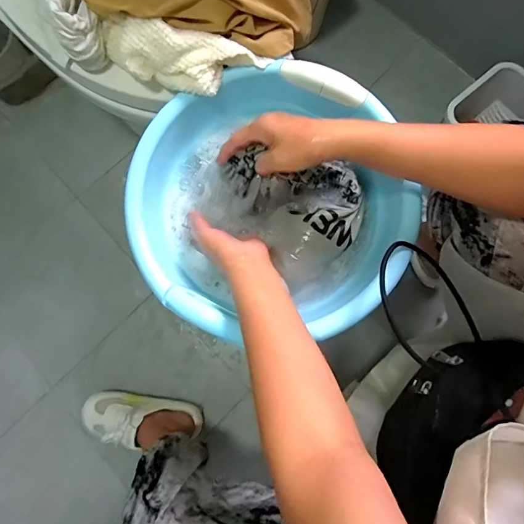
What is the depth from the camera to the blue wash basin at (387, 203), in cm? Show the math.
Opposite edges: (123, 201), (422, 201)
True span across the view ≈ 37.2 cm
Span in pixels = 422 - 123 = 299 px
Focal length ≈ 390 px
Depth = focal length · true span / span in pixels = 390 · 37.2 / 299 = 48.5 cm
